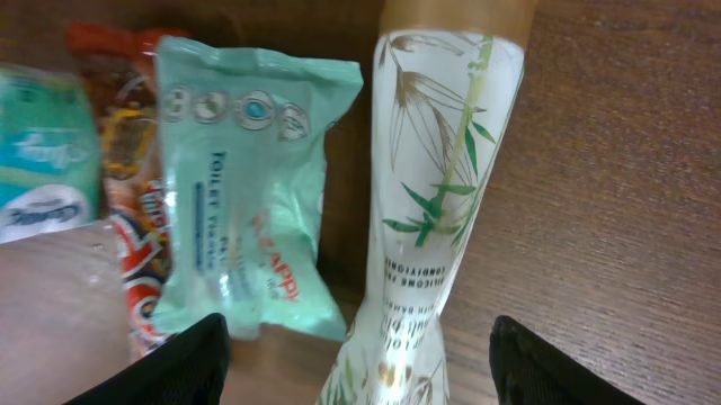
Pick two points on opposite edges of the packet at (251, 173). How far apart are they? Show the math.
Physical span ≈ 11.2 cm
Edges: (240, 337), (260, 50)
Span in the image = √((260 − 240)² + (337 − 50)²) = 288 px
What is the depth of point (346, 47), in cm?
15.5
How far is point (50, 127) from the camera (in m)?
0.15
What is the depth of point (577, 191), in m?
0.15
